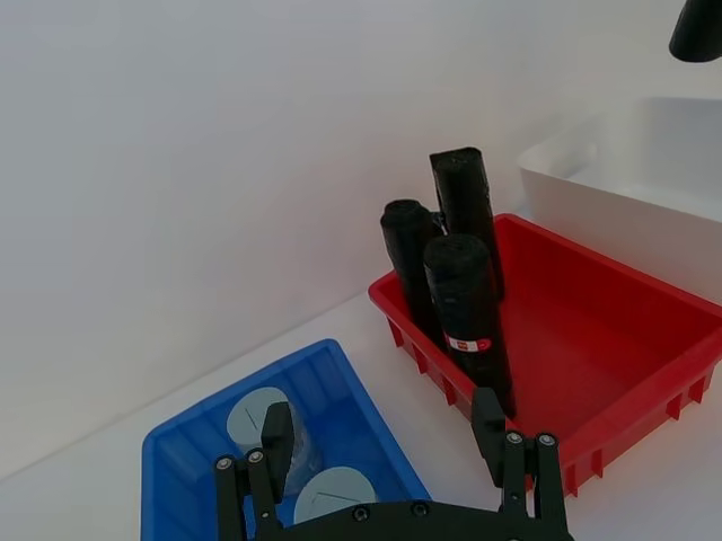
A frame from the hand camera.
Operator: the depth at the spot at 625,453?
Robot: 12.2 inches.
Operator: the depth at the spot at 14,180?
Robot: 14.1 inches.
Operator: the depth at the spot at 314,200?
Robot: 18.8 inches.
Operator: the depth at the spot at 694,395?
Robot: 12.6 inches.
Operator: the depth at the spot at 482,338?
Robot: 11.9 inches.
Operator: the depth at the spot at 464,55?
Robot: 18.8 inches.
